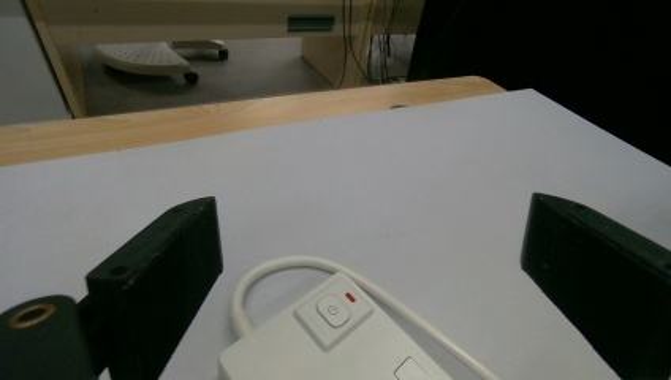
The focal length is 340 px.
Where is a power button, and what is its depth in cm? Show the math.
Pixel: (334, 312)
Opposite edges: (321, 299), (344, 322)
Apparent span = √((344 - 321)² + (322 - 299)²) = 33 px
Physical span ≈ 1.8 cm
Distance from the camera = focal length · physical span / apparent span = 340 · 1.8 / 33 = 18.5 cm
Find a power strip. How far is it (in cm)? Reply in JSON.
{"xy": [331, 339], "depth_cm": 17.5}
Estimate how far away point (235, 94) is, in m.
1.63
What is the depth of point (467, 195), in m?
0.33
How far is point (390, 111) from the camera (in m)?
0.43
